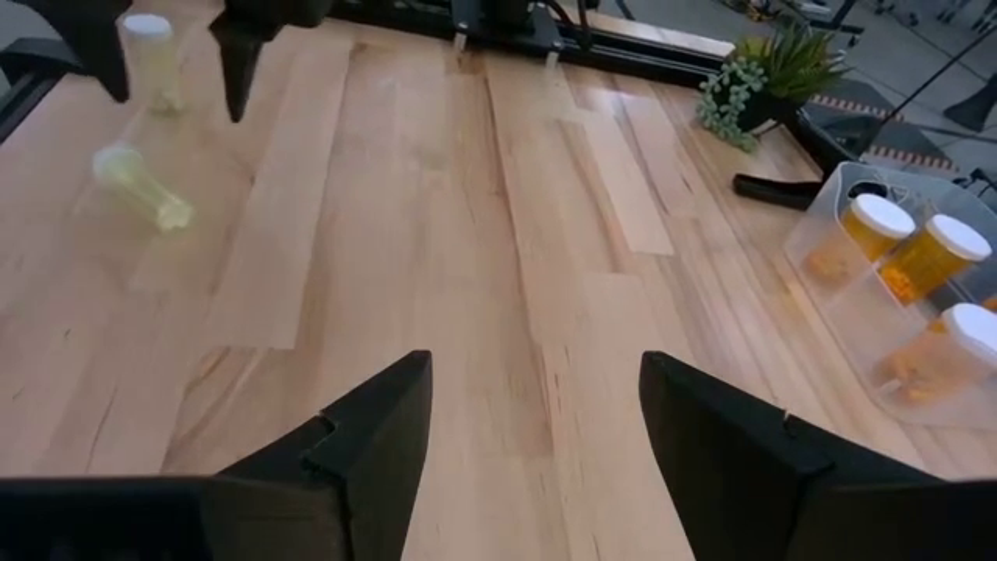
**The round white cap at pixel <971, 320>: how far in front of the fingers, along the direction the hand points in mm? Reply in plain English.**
Projected onto the approach axis, the distance from the fingertips to the round white cap at pixel <971, 320> comes to 192 mm.

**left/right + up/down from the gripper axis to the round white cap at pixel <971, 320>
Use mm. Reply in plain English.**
To center the round white cap at pixel <971, 320> on the tool axis, the gripper moves 287 mm right and 76 mm down.

